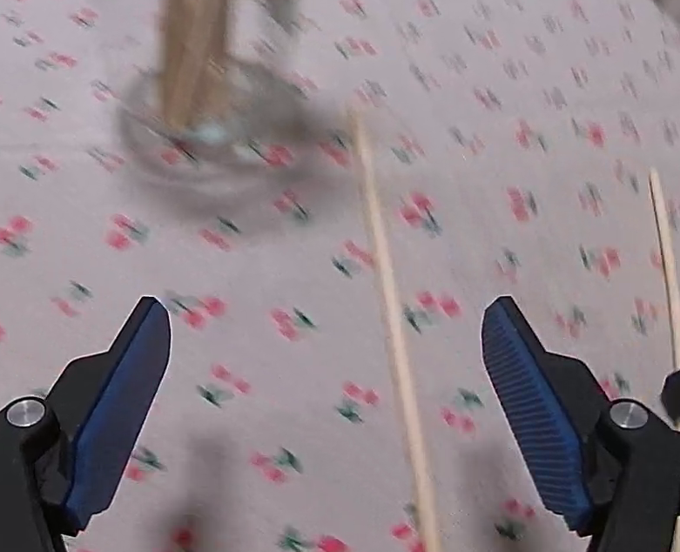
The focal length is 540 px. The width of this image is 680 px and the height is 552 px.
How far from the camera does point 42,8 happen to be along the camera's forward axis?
256mm

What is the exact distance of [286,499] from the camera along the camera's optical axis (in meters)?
0.146

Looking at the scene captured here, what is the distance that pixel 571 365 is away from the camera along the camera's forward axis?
0.092 meters

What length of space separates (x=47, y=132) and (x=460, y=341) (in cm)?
19.2

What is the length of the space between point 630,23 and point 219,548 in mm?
382

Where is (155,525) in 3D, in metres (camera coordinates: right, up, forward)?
(-0.051, -0.074, 0.136)

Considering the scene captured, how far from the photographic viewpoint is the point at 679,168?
23.5 centimetres

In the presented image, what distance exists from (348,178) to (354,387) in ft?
0.288

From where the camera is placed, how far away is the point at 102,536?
13.1 cm

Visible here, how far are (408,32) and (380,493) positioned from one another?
0.235 m

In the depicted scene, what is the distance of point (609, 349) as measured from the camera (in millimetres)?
180

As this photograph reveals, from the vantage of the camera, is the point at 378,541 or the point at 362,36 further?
the point at 362,36

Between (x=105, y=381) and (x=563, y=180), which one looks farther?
(x=563, y=180)

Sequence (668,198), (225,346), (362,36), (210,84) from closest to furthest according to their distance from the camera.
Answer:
(225,346) → (210,84) → (668,198) → (362,36)

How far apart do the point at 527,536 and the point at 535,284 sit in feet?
0.308

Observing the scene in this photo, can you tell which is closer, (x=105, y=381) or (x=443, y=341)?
(x=105, y=381)

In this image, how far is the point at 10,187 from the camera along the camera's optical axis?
190 millimetres

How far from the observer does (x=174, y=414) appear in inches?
6.12

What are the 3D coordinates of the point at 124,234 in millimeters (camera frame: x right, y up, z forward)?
(-79, 13, 188)

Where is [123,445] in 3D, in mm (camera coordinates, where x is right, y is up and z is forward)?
(-37, -31, 85)

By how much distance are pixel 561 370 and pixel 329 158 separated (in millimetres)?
152

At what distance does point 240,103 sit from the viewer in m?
0.214

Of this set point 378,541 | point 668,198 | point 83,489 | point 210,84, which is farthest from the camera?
point 668,198
